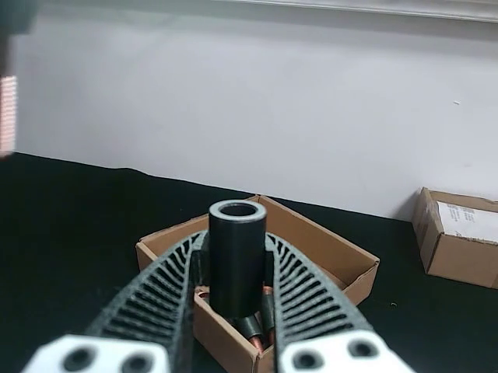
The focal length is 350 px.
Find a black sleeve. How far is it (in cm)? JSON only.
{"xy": [237, 257], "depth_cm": 11.4}
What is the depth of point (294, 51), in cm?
41.9
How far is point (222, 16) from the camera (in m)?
0.425
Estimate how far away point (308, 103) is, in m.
0.438
